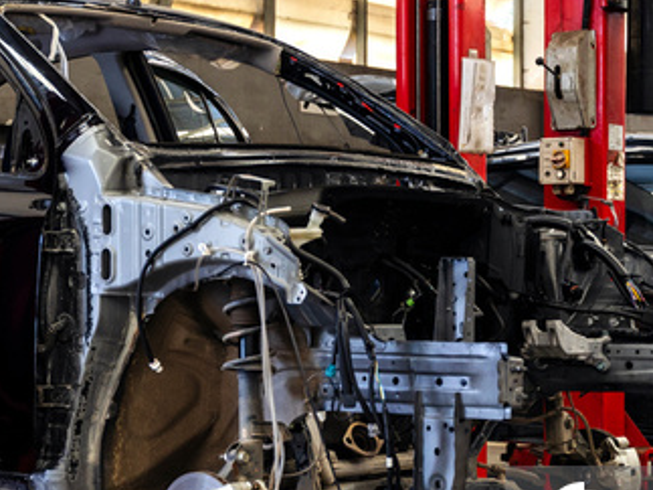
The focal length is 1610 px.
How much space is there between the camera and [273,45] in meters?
5.04

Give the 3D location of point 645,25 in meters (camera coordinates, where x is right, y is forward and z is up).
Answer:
(1.32, 6.80, 0.91)

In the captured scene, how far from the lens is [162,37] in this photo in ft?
15.3

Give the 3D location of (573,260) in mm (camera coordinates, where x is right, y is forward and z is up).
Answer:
(718, 4789, -44)

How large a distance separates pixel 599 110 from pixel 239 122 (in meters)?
2.57

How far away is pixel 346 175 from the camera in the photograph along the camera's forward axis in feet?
14.2

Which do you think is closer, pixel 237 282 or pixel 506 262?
pixel 237 282

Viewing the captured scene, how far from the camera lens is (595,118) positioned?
667 centimetres

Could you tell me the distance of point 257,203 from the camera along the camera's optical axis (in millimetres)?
3665

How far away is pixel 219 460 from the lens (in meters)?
4.34

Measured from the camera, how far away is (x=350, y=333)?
3.73 m

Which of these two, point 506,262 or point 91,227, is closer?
point 91,227

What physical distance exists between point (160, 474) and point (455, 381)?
2.88ft

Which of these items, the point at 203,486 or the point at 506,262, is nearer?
the point at 203,486

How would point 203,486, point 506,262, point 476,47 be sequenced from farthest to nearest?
1. point 476,47
2. point 506,262
3. point 203,486

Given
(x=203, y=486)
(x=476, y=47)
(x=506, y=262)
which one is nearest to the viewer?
(x=203, y=486)

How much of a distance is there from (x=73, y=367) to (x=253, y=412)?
0.49 meters

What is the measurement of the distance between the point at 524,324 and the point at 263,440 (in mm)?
1003

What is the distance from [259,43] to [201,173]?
1033 millimetres

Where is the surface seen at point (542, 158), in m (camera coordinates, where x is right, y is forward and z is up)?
(0.88, 6.66, 0.35)

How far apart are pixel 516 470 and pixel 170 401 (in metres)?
2.14

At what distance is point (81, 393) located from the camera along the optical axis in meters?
3.92

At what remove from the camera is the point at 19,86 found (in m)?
4.08
